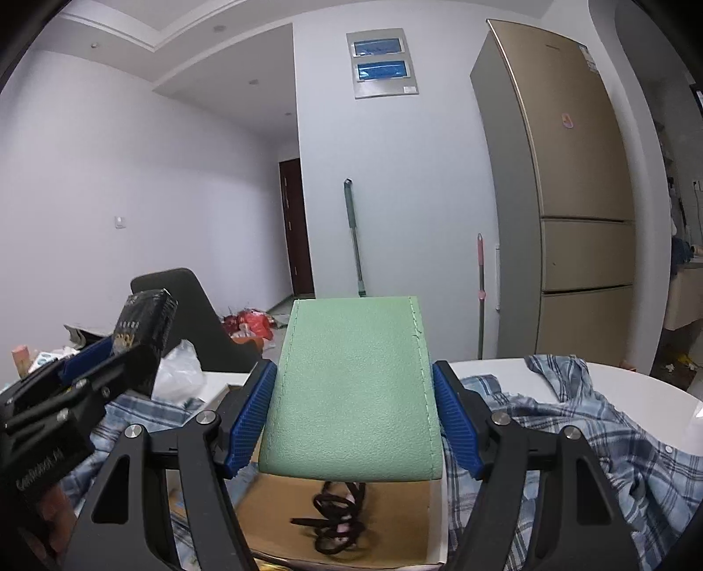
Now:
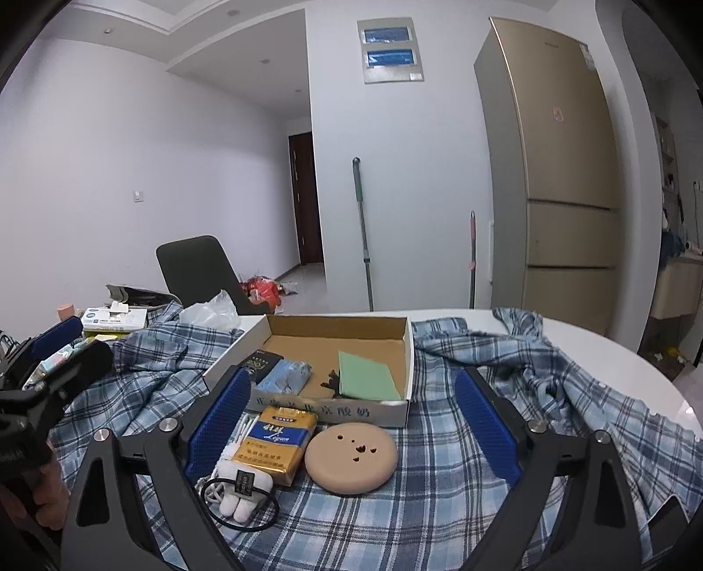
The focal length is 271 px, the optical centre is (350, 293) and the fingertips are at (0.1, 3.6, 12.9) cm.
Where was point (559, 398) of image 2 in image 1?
[639, 496]
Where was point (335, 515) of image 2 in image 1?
out of view
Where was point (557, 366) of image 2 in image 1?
[638, 453]
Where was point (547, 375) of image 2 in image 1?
[625, 466]
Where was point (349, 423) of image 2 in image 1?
out of view
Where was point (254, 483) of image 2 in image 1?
out of view
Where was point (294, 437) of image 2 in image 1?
out of view
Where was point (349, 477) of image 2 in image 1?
out of view
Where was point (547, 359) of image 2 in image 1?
[626, 443]
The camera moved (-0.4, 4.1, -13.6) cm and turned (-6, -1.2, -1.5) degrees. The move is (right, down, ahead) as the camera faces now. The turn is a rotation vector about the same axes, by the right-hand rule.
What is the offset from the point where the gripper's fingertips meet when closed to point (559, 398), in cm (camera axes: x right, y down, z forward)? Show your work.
In image 1: (639, 496)
Lens distortion: too large to triangulate
Depth ≈ 20.2 cm
Right of the camera ≈ 21.7 cm
Down from the camera ≈ 10.9 cm
Offset = (right, down, depth) - fingertips = (21.7, 10.9, 20.2) - (0.1, 3.6, 12.9) = (21.6, 7.3, 7.3) cm
If I closed now, would that point be between the fingertips? no
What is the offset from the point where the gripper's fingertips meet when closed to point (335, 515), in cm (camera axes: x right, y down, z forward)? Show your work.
In image 1: out of view, so can't triangulate
Depth ≈ 15.8 cm
Right of the camera ≈ -1.2 cm
Down from the camera ≈ 17.3 cm
Offset = (right, down, depth) - fingertips = (-1.2, 17.3, 15.8) - (0.1, 3.6, 12.9) = (-1.3, 13.7, 2.9) cm
If I closed now, would that point be between the fingertips? no
